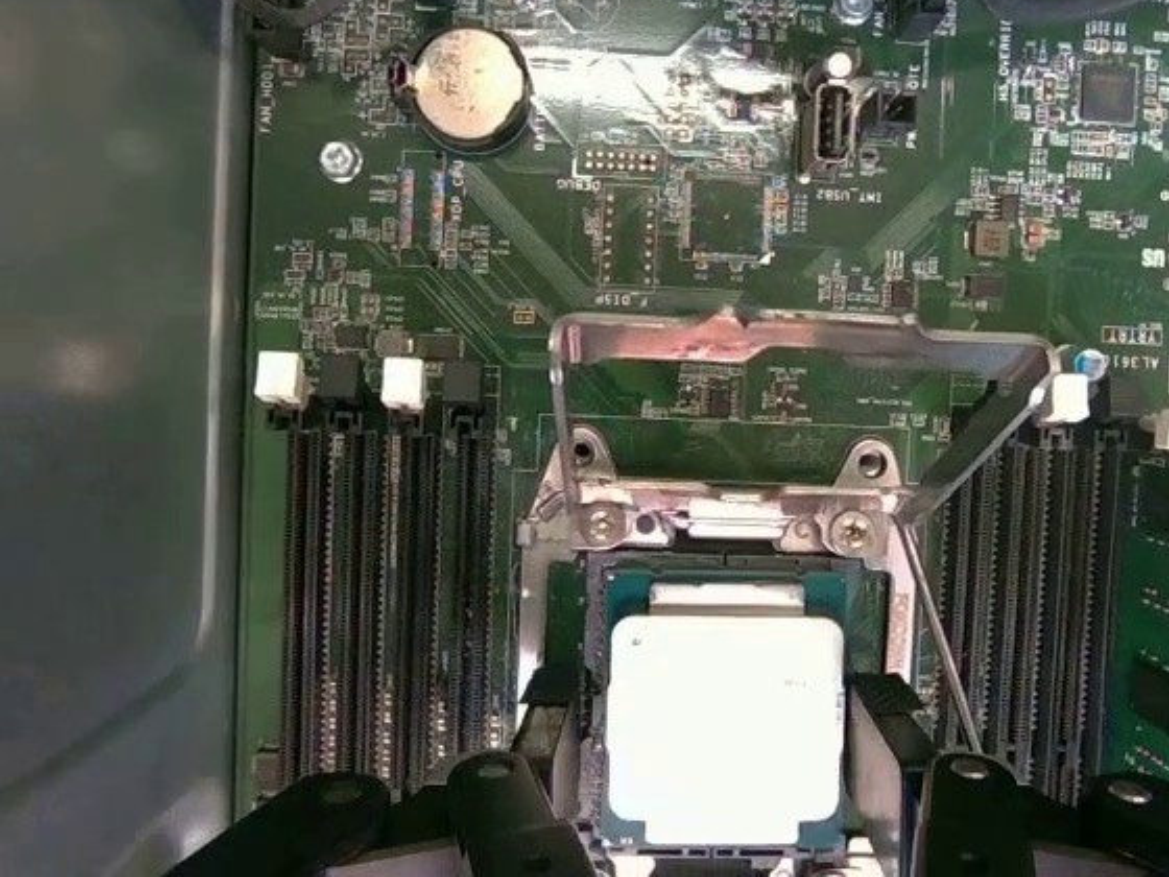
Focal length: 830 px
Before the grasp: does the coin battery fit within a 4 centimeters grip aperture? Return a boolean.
true
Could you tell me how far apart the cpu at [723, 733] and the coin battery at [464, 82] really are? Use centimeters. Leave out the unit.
12.6
